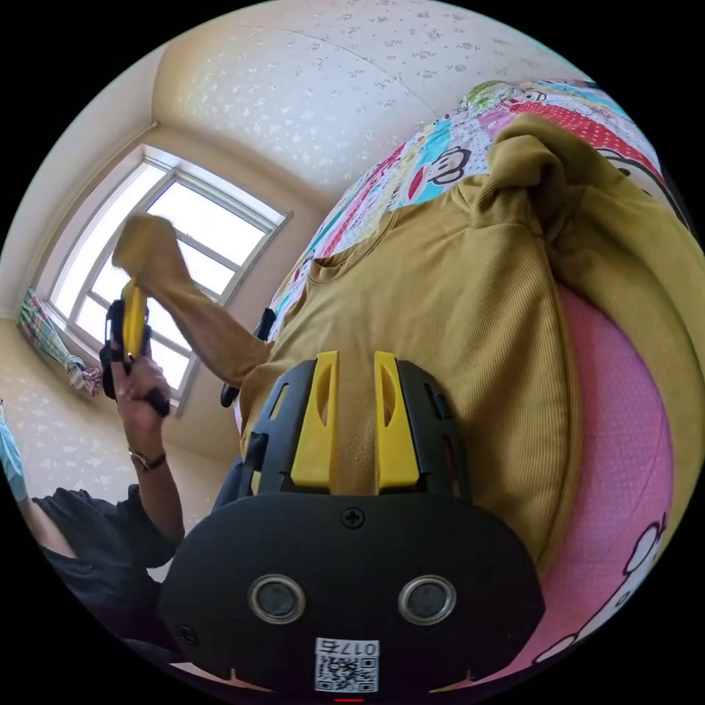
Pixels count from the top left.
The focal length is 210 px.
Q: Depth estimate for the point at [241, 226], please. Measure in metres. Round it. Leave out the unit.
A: 1.60
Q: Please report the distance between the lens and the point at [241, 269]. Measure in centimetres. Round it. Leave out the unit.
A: 156
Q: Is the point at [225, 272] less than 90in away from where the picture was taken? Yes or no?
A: yes
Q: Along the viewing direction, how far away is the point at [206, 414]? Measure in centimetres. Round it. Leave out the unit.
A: 144
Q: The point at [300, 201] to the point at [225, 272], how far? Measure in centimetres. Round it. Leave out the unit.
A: 100
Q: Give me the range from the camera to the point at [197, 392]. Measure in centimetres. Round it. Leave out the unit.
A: 141
